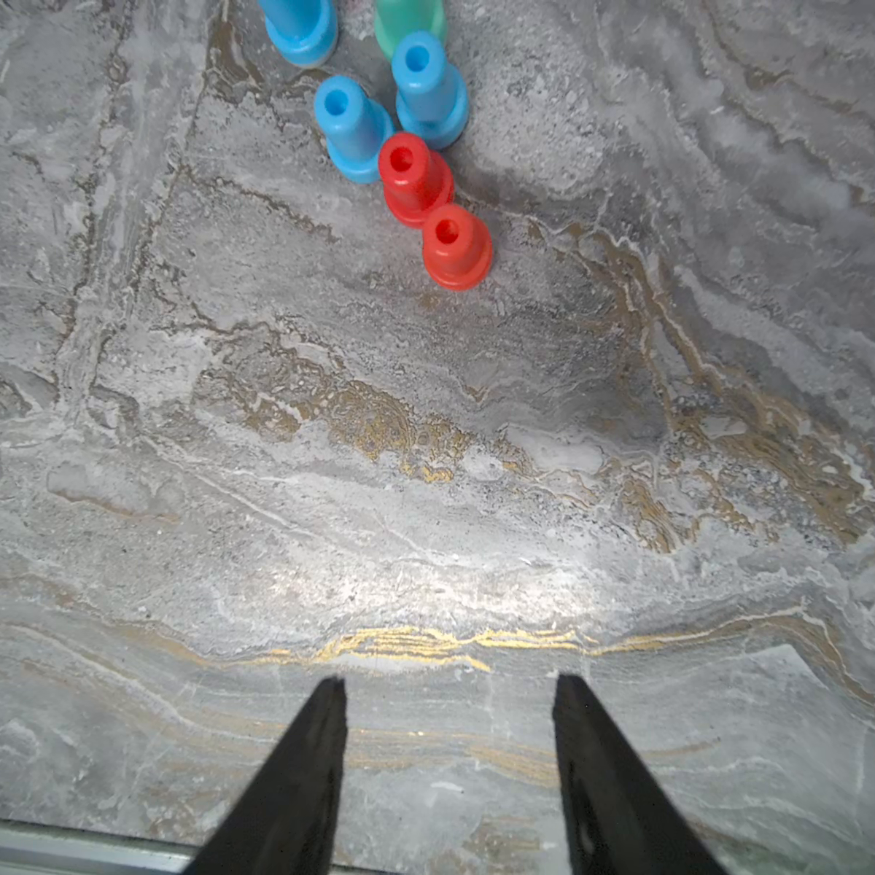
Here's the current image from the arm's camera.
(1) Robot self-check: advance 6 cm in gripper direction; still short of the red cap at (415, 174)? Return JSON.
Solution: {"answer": true}
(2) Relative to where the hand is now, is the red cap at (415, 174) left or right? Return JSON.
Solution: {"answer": "left"}
